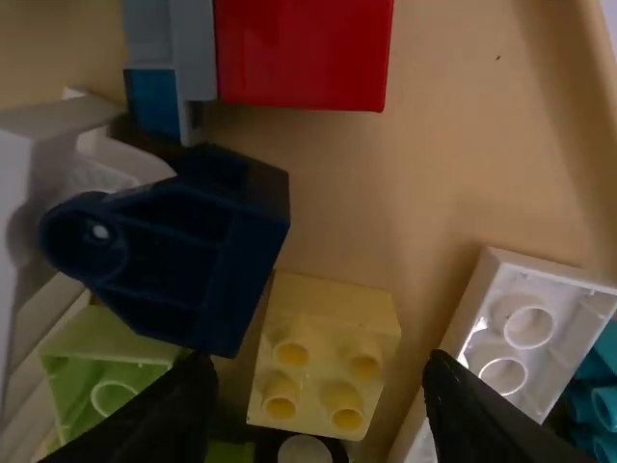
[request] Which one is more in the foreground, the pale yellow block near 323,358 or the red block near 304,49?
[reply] The red block.
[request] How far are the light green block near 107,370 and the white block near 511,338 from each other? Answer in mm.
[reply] Approximately 101 millimetres.
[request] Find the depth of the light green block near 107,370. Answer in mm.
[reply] Approximately 86 millimetres.
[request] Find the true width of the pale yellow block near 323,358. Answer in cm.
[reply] Approximately 3.1 centimetres.
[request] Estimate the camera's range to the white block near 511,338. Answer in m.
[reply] Approximately 0.099 metres.
